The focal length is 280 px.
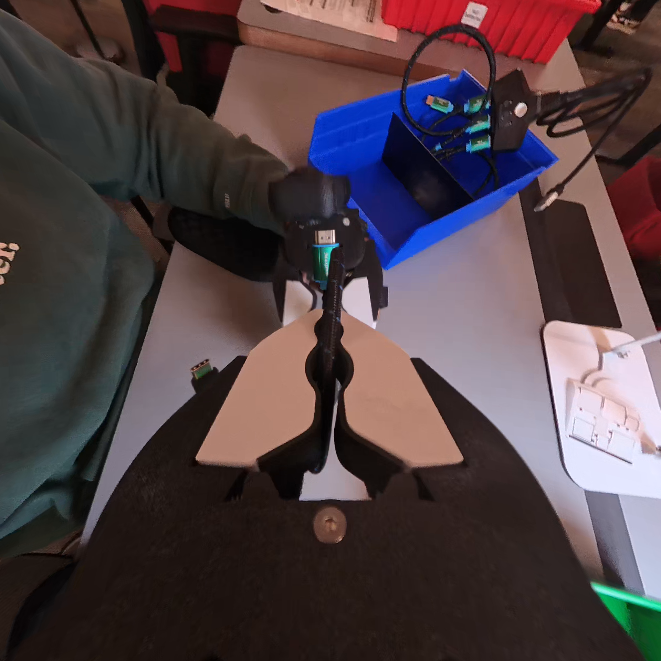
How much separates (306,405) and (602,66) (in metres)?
3.71

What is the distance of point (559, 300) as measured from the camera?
44.3 centimetres

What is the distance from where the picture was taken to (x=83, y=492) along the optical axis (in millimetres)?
295

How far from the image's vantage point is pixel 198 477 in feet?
0.20

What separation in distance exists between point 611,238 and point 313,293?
0.60 meters

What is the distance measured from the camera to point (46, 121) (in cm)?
26.3

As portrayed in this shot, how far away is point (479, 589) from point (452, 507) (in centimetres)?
1.4

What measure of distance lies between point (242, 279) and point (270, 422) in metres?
0.34

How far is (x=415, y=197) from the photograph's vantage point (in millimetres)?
463

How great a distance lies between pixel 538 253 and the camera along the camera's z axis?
470 millimetres

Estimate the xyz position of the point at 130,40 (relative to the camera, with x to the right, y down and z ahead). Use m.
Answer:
(-1.172, -1.702, 1.627)

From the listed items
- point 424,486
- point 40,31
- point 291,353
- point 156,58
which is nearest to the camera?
point 424,486

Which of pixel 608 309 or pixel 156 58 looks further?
pixel 156 58

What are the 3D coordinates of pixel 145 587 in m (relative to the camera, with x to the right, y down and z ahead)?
(-0.028, 0.039, 0.042)

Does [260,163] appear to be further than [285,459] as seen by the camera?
Yes

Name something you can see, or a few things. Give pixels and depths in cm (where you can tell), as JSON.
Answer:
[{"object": "black hub", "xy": [507, 111], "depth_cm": 40.0}, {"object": "blue bin", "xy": [357, 171], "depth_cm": 47.2}, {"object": "black braided cable", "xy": [332, 343]}, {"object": "small plug", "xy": [202, 372], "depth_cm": 32.9}]

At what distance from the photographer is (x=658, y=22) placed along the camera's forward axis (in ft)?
8.62

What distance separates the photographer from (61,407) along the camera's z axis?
25.6 cm
